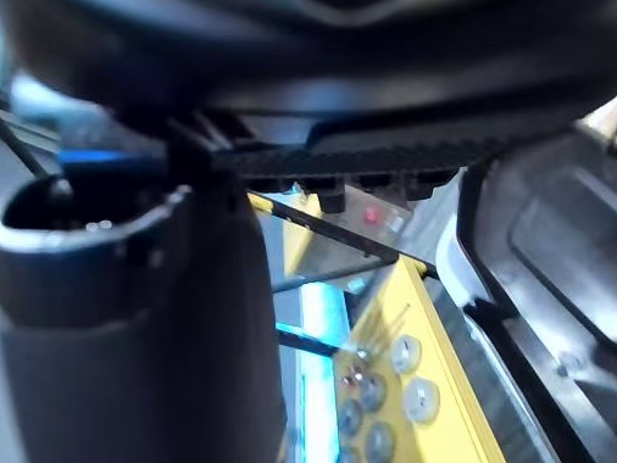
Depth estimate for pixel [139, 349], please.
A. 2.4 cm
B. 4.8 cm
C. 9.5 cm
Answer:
B.
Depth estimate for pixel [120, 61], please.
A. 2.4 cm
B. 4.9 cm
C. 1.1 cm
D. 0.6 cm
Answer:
B.
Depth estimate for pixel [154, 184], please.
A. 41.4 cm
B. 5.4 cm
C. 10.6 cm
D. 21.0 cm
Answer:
B.
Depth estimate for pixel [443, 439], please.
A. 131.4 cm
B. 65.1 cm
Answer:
B.
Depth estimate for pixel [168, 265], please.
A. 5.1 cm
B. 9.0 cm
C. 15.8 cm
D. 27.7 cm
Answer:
A.
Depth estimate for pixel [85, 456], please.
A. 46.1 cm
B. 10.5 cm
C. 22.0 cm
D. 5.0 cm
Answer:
D.
